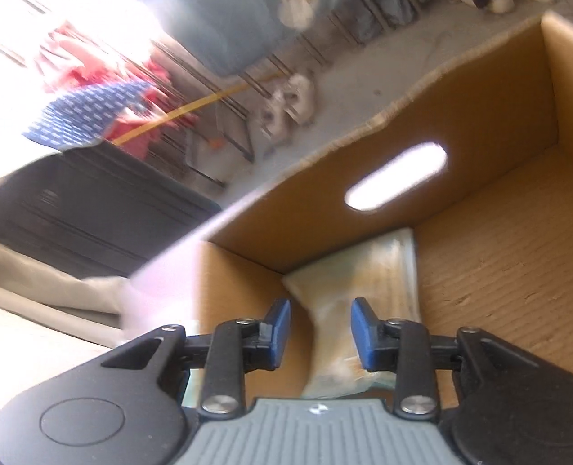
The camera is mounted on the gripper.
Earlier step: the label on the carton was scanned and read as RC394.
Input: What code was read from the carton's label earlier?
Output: The code read from the carton's label was RC394.
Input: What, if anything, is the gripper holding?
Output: Nothing, it looks empty
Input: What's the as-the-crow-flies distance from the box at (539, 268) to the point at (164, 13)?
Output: 1253 mm
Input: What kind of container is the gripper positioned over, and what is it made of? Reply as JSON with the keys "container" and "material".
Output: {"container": "open box", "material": "cardboard"}
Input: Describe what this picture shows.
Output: A black gripper with blue-tipped fingers reaches over an open cardboard box with a pale, flat packet in its corner, while a pair of shoes and a red, white and blue cloth appear blurred in the background.
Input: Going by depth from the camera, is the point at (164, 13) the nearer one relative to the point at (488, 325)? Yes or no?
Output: No
